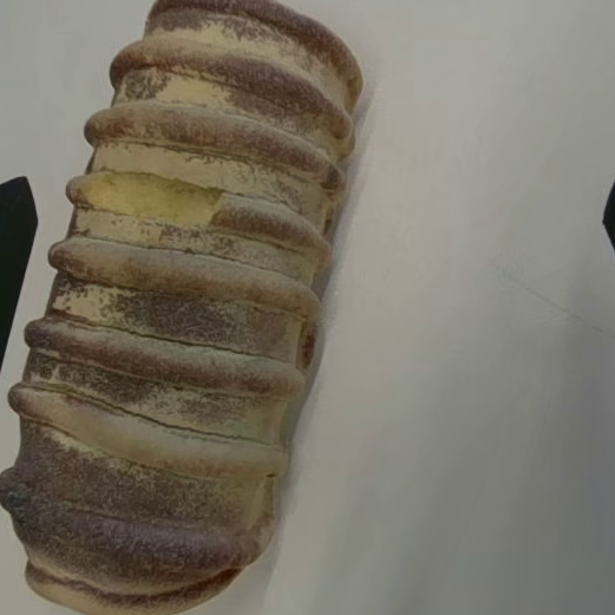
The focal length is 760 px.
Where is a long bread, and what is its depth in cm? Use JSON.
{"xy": [196, 294], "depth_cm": 16.4}
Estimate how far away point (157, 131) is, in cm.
17.1
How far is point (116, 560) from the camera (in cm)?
15.9
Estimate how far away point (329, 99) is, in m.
0.182
